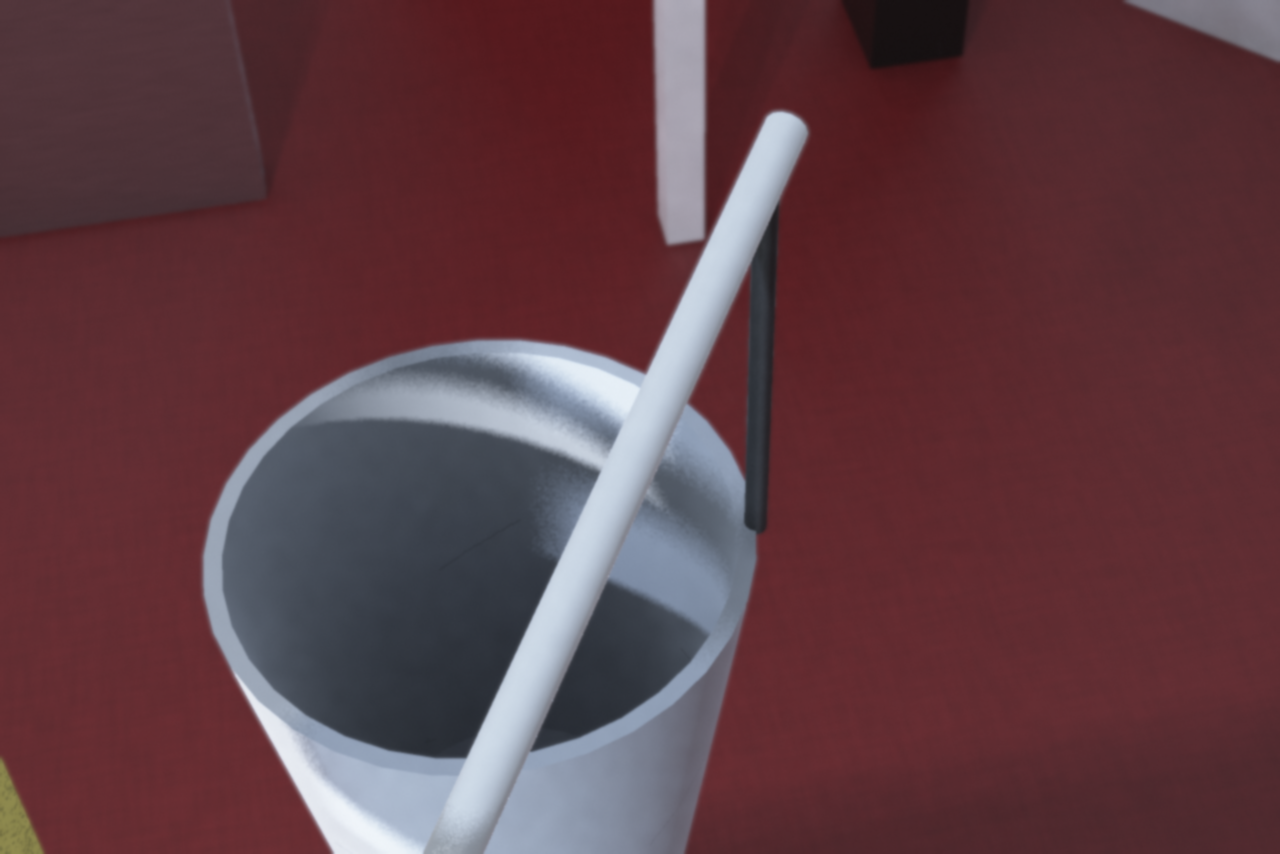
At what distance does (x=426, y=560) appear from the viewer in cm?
39.4

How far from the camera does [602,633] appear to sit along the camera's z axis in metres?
0.405

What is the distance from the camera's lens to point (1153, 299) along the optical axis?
2.009m

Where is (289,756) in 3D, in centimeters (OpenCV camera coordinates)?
(-5.6, 5.2, 33.2)

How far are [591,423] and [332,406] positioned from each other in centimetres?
4.6

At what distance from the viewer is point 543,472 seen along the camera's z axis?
383 millimetres

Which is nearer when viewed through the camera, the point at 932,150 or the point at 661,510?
the point at 661,510

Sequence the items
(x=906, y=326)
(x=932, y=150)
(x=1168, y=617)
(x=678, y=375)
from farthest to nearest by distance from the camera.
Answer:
(x=932, y=150)
(x=906, y=326)
(x=1168, y=617)
(x=678, y=375)

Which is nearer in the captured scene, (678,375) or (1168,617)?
(678,375)

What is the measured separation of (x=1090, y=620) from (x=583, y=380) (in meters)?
1.458

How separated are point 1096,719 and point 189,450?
838mm

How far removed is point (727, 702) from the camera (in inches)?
67.43

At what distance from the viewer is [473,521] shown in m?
0.391

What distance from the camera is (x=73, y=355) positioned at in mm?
1990

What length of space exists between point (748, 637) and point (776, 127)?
149.1cm

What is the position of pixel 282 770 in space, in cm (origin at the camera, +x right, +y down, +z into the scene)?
(-28.7, 27.6, 167.9)

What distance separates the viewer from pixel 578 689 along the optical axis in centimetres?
41.9

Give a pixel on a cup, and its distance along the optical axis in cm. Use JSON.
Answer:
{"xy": [442, 581], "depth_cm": 39.9}
